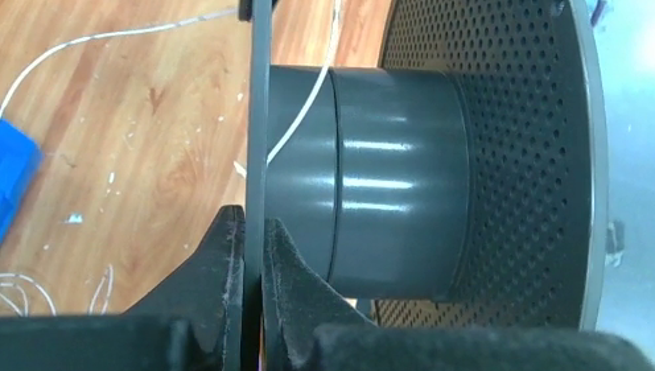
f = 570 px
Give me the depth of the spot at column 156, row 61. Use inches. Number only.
18.3
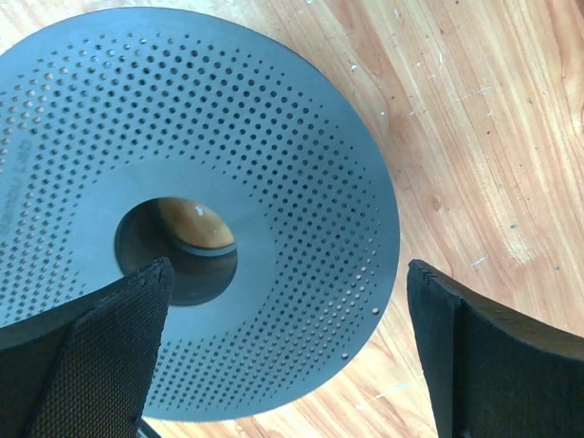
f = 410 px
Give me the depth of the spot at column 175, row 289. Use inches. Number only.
8.1
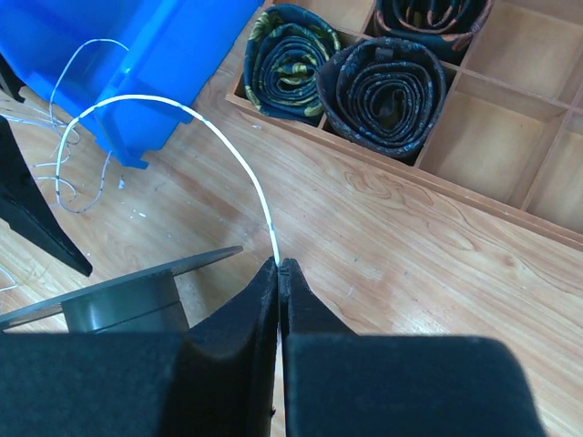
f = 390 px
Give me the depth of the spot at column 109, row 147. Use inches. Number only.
13.8
